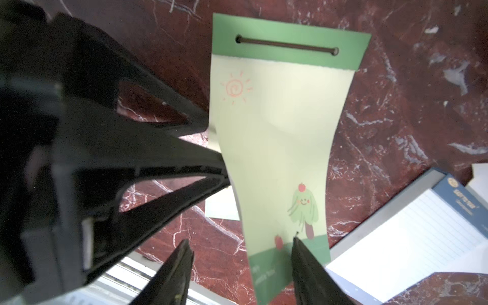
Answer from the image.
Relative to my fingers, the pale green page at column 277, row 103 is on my right.
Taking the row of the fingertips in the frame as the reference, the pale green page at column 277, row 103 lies above it.
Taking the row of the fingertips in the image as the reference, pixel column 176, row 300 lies below it.
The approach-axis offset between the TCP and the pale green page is 2.5 inches.
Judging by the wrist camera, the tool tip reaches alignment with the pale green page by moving up.
